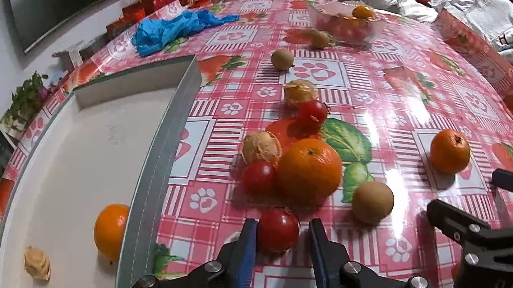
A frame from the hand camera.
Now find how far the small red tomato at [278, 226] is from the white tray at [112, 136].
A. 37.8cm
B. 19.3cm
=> B.
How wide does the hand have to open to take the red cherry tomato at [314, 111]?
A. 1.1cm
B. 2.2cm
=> B.
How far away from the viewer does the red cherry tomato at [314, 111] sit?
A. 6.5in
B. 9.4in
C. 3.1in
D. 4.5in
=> A.
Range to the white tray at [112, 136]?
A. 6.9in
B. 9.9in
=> A.
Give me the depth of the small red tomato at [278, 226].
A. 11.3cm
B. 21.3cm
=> A.
